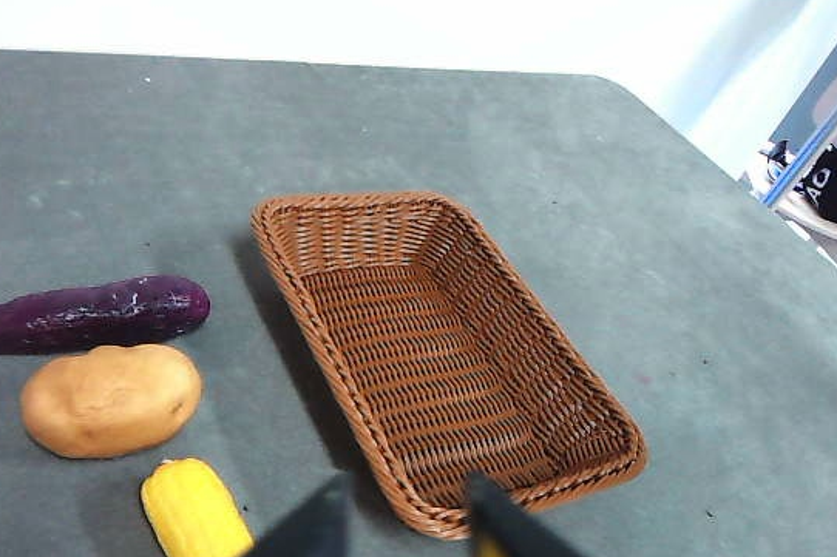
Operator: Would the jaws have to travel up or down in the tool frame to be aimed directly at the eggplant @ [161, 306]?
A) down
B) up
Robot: A)
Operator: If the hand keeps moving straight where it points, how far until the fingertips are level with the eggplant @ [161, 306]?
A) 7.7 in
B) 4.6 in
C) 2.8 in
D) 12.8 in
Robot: D)
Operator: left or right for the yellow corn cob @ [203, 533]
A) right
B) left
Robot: B)
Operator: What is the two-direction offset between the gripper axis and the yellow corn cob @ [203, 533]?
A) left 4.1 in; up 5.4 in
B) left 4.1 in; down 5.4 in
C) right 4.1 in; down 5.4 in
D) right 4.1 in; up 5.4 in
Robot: B)
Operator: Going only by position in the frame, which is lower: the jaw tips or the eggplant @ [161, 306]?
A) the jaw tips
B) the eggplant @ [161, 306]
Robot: A)
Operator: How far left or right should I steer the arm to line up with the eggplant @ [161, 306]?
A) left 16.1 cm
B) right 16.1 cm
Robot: A)
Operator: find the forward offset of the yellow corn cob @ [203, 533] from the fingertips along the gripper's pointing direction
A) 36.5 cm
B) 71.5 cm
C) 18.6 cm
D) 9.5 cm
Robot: C)
